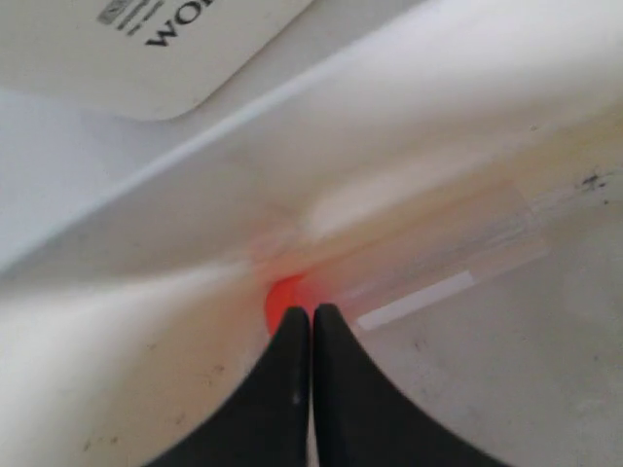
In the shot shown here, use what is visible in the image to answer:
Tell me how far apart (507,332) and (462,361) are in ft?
0.067

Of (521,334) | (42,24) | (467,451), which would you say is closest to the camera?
(467,451)

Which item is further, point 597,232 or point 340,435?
point 597,232

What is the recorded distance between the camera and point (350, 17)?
0.215 m

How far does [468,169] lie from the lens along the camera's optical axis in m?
0.189

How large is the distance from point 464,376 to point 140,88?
174 mm

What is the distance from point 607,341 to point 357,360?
0.123 m

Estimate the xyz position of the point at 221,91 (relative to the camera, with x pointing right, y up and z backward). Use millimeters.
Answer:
(-44, 61, -238)

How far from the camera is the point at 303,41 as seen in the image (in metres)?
0.223

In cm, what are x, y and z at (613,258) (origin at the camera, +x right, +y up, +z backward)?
(10.6, -1.5, -16.9)

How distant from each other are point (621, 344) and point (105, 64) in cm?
20.7

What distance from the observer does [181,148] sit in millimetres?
247

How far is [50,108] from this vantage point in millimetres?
287

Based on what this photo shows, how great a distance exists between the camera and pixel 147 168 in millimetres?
255

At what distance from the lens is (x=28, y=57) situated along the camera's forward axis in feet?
0.502

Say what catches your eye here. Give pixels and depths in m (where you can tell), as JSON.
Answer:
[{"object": "clear capped tube", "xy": [438, 264]}, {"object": "white printed card", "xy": [166, 50], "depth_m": 0.187}]

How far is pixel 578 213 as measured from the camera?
0.175 metres
